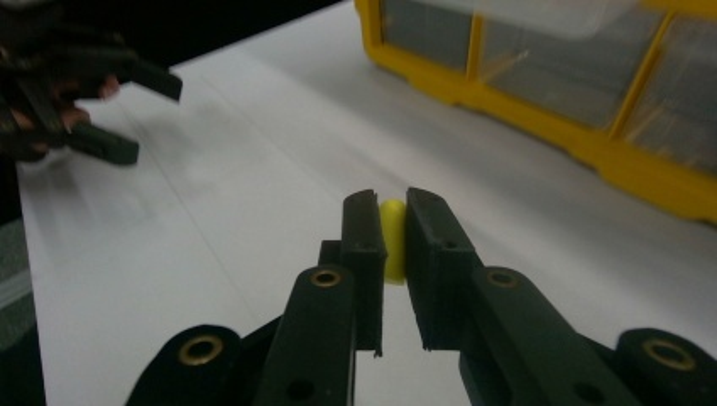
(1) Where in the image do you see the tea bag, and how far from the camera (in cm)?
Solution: no tea bag in view
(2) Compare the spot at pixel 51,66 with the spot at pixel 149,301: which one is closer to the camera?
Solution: spot at pixel 149,301
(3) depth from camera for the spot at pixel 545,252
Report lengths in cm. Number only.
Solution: 22.4
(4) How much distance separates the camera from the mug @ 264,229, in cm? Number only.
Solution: not found
